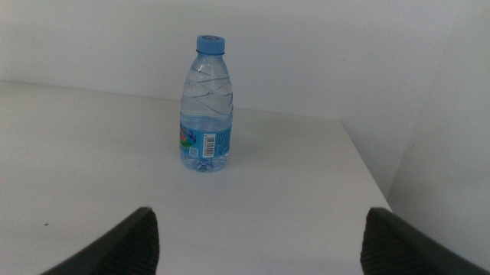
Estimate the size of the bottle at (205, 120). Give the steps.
Physical span ≈ 17.0 cm
Edge pixels: (203, 171), (211, 35)
Span in pixels = sqrt((211 - 203)^2 + (171 - 35)^2) = 136 px
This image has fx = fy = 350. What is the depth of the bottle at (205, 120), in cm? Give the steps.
Distance = focal length * physical span / span in pixels = 350 * 17.0 / 136 = 43.8 cm
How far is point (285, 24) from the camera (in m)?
0.58
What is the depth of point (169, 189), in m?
0.41
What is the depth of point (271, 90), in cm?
64.0
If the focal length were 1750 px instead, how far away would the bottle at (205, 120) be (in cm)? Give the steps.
Distance = focal length * physical span / span in pixels = 1750 * 17.0 / 136 = 218.8 cm
